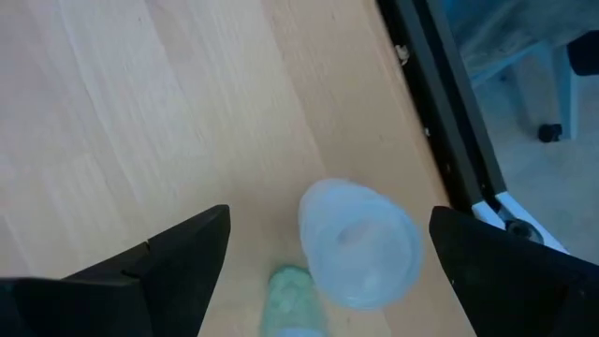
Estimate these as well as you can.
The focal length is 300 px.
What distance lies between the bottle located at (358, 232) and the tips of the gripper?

2.9 cm

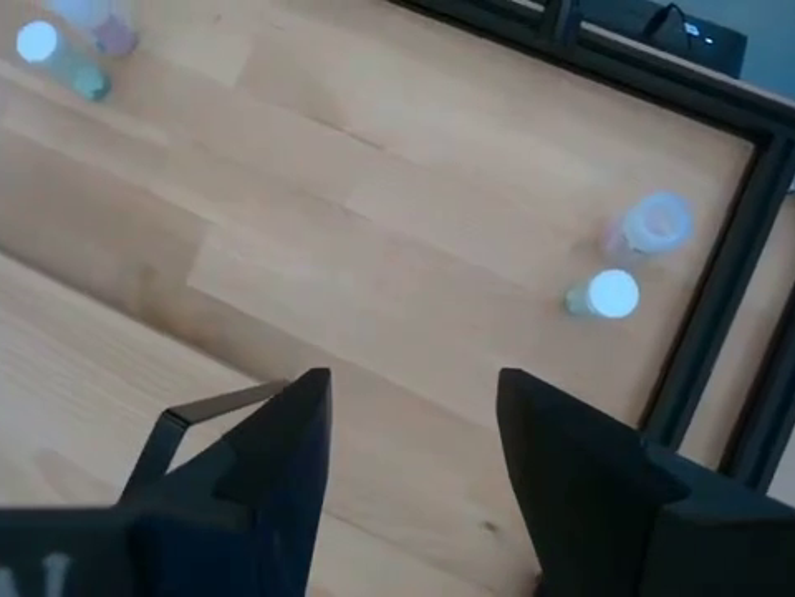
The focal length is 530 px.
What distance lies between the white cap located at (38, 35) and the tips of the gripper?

36.5 cm

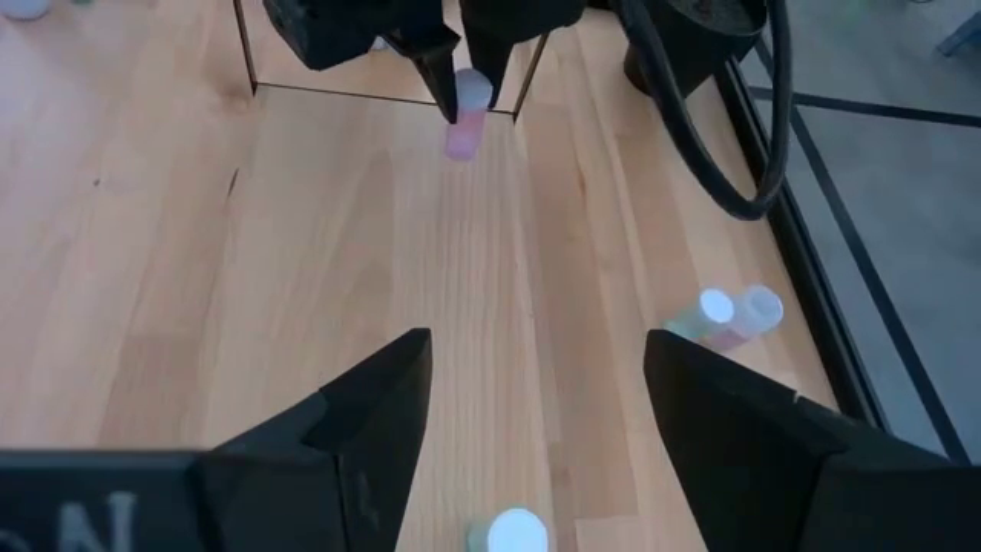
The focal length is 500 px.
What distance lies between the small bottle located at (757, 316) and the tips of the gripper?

30.6 cm

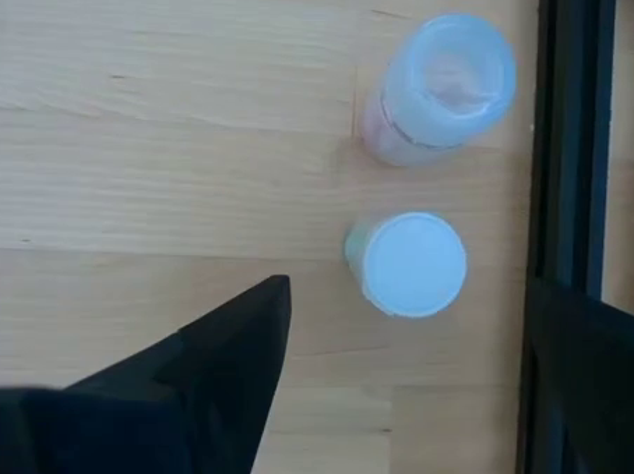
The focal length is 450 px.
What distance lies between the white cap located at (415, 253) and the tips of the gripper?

1.2 cm

